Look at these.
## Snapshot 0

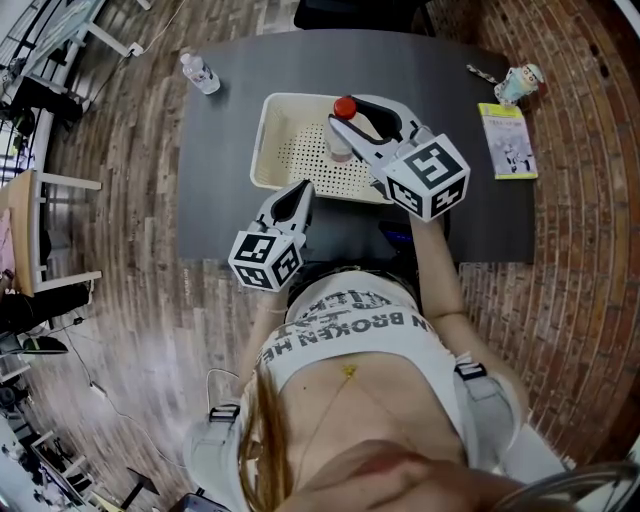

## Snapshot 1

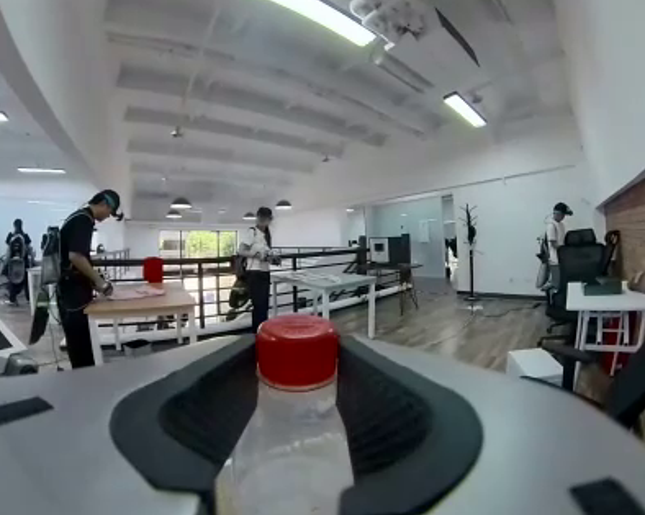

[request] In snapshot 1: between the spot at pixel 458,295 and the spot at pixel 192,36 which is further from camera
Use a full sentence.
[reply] Between the spot at pixel 192,36 and the spot at pixel 458,295, the one that lies farther from the camera is the spot at pixel 458,295.
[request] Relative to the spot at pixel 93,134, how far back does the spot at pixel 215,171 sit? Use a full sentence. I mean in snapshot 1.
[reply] The distance from the camera to the spot at pixel 215,171 minus the distance to the spot at pixel 93,134 comes out to 3.51 m.
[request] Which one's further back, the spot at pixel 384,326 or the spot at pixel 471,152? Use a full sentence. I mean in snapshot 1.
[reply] Between the spot at pixel 384,326 and the spot at pixel 471,152, the greater distance from the camera belongs to the spot at pixel 471,152.
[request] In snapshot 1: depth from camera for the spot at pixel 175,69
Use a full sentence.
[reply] The spot at pixel 175,69 has a depth from the camera of 2.47 m.
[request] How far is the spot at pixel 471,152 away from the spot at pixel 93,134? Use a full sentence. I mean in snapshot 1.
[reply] The segment joining the spot at pixel 471,152 and the spot at pixel 93,134 has a length of 6.20 m.
